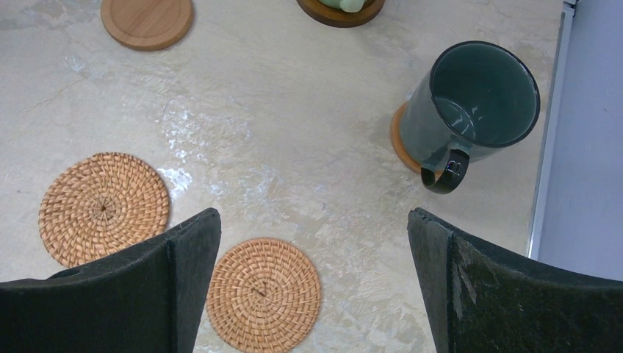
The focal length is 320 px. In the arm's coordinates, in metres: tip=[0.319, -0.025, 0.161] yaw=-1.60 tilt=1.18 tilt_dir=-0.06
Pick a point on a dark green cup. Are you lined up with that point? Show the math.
Dark green cup: at (472, 109)
Where the gripper would land, going straight down: (302, 243)
Gap right in the picture: about 0.166 m
Gap up in the picture: about 0.130 m
Picture right, in the arm's axes = (cos(yaw), sin(yaw)) = (cos(-1.60), sin(-1.60)) = (-0.029, -1.000)
Picture up, in the arm's axes = (-sin(yaw), cos(yaw)) = (1.000, -0.029)
Move = gap right * picture right + gap up * picture up = 0.166 * (-0.029, -1.000) + 0.130 * (1.000, -0.029) = (0.125, -0.170) m
Target = tip + move = (0.319, -0.025) + (0.125, -0.170) = (0.444, -0.195) m
Distance to move = sqrt(0.125^2 + (-0.170)^2) = 0.211 m
Lined up (within 0.02 m)? 0.211 >= 0.02, so no
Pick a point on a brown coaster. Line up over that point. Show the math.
Brown coaster: at (104, 204)
Where the gripper would land, going straight down: (302, 243)
Gap right in the picture: about -0.176 m
Gap up in the picture: about 0.032 m
Picture right, in the arm's axes = (cos(yaw), sin(yaw)) = (cos(-1.60), sin(-1.60)) = (-0.029, -1.000)
Picture up, in the arm's axes = (-sin(yaw), cos(yaw)) = (1.000, -0.029)
Move = gap right * picture right + gap up * picture up = -0.176 * (-0.029, -1.000) + 0.032 * (1.000, -0.029) = (0.037, 0.175) m
Target = tip + move = (0.319, -0.025) + (0.037, 0.175) = (0.356, 0.150) m
Distance to move = sqrt(0.037^2 + 0.175^2) = 0.179 m
Lined up before moving (within 0.02 m)? 0.179 >= 0.02, so no
